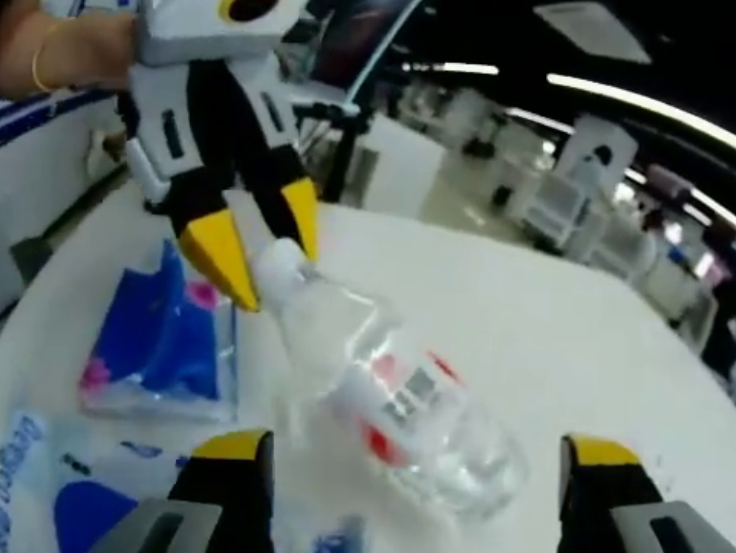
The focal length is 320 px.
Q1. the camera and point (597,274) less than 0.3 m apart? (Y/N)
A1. N

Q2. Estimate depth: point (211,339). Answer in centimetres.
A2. 20.0

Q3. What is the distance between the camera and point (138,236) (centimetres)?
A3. 27.9

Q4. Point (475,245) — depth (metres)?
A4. 0.526

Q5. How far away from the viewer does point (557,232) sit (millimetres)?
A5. 2378

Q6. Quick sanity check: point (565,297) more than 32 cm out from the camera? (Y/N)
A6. Y

